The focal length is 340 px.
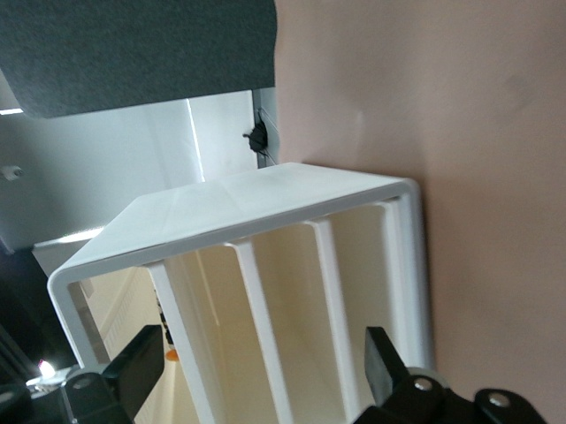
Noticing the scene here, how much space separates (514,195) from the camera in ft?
0.69

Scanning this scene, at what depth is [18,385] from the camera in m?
0.11

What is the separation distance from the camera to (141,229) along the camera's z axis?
0.30 metres

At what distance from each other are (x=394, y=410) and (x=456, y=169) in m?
0.21

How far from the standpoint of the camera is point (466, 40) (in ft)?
0.72

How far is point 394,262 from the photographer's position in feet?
1.04

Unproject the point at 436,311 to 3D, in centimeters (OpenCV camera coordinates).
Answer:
(14.0, 8.9, 31.7)

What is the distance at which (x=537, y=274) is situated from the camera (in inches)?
8.18

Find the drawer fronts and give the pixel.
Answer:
(292, 292)

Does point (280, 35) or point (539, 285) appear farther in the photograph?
point (280, 35)

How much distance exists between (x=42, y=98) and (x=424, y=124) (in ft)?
9.31

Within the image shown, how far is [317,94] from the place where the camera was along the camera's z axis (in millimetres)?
474

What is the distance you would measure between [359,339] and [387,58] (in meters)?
0.28

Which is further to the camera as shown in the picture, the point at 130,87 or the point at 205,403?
the point at 130,87

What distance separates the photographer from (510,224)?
0.717ft

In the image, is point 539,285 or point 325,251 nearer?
point 539,285

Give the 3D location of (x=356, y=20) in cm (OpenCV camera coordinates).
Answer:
(7.1, -19.5, 34.1)

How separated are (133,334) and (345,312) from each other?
21.9 centimetres
